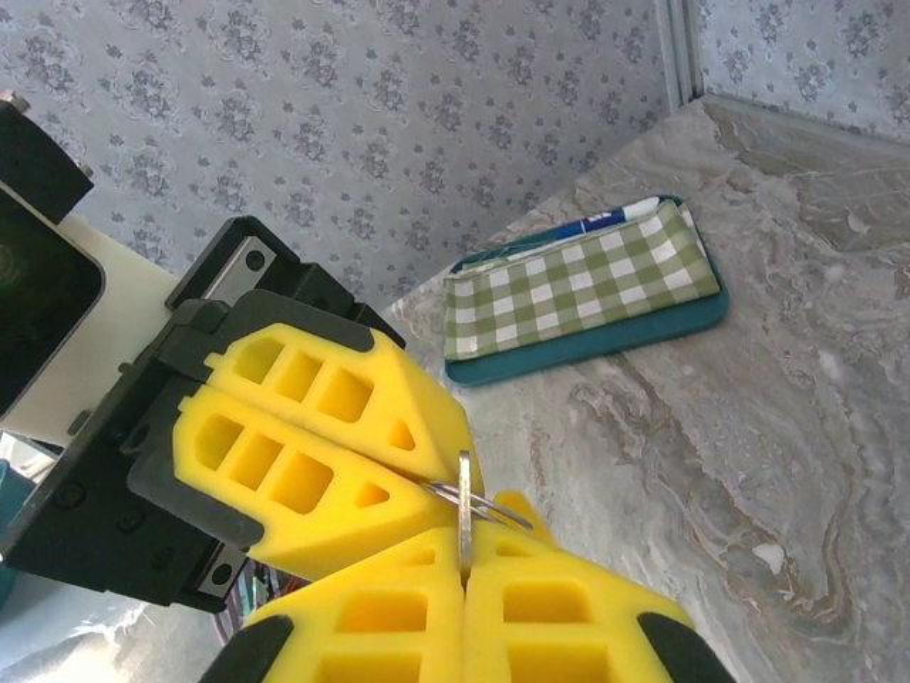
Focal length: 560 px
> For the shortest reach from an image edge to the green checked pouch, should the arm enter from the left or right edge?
right
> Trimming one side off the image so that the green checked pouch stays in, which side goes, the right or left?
left
